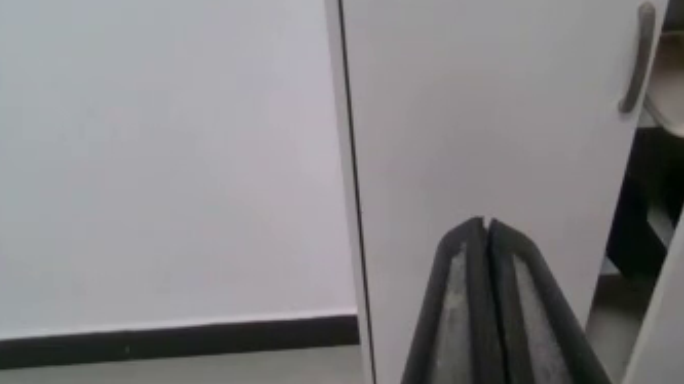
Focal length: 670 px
1. Is the surface at (668, 107) or the surface at (424, 89) the nearer one?
1. the surface at (424, 89) 2. the surface at (668, 107)
1.
2. Is the surface at (253, 350) or the cabinet located at (494, 120) the nearer one?
1. the surface at (253, 350) 2. the cabinet located at (494, 120)
2.
3. Is the surface at (680, 343) or the surface at (235, 319) the nearer one?
1. the surface at (680, 343) 2. the surface at (235, 319)
1.
4. How far from the cabinet located at (494, 120) is the surface at (235, 319)?
1. 50.1 inches 2. 28.1 inches
2.
